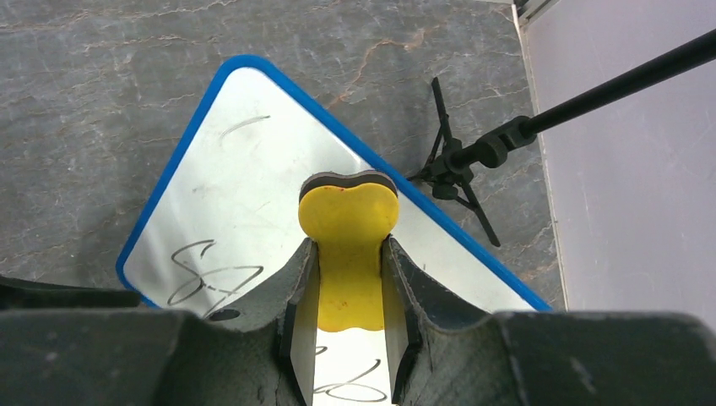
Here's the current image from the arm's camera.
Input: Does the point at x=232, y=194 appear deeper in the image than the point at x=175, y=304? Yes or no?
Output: no
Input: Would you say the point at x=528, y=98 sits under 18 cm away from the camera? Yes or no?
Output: no
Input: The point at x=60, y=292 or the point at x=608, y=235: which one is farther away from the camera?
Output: point at x=608, y=235
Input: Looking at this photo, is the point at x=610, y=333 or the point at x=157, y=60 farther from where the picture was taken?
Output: point at x=157, y=60
